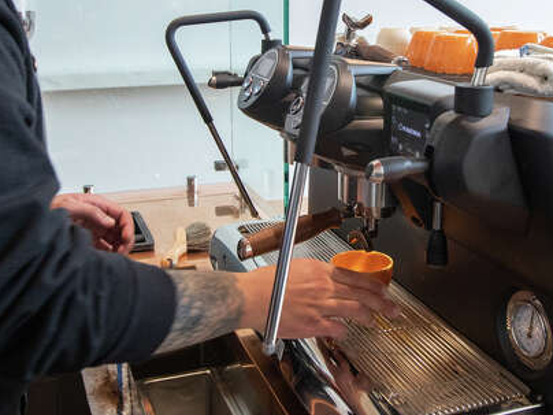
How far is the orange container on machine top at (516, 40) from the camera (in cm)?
114.0
